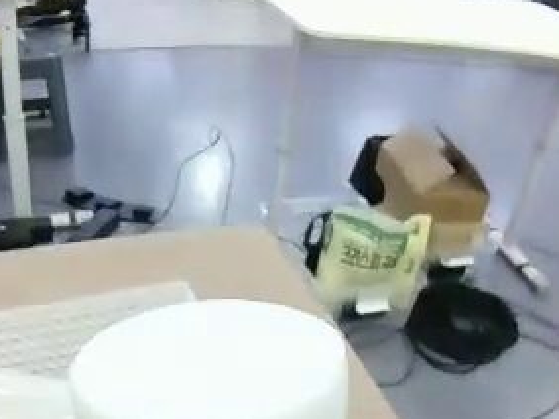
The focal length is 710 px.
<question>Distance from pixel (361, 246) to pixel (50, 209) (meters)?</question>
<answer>Somewhere around 1.122 meters.</answer>
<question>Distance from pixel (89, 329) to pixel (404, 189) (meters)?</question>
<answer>Somewhere around 1.692 meters.</answer>
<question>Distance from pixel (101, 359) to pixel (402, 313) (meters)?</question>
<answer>Somewhere around 1.991 meters.</answer>
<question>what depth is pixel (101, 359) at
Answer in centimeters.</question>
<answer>Roughly 13.0 centimeters.</answer>
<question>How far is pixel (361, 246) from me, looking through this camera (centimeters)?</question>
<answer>Maybe 189.9 centimeters.</answer>
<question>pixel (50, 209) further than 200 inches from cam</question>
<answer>no</answer>
